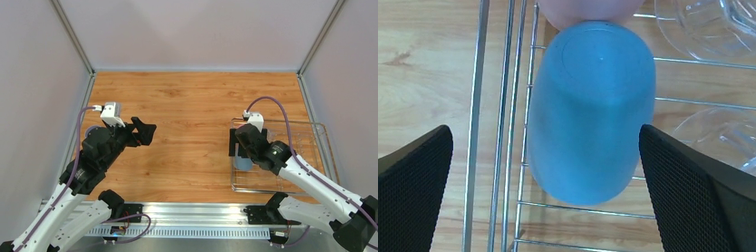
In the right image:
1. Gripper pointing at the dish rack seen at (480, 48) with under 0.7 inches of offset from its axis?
no
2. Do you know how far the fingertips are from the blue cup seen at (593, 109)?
2.3 centimetres
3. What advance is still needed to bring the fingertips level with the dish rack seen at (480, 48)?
4.7 centimetres
